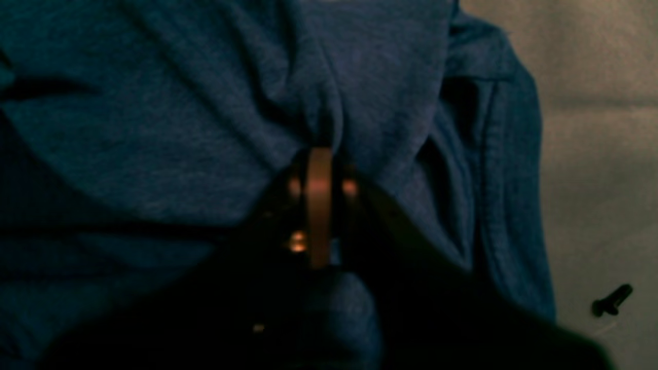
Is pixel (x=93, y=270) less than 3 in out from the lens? No.
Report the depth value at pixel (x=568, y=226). 5.0 in.
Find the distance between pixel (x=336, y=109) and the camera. 4.0 in.
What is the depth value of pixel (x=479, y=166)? 4.8 in.
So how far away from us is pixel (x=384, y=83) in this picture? 4.2 in.
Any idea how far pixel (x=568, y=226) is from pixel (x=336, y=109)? 4.7 in.
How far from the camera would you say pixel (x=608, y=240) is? 5.0 in.
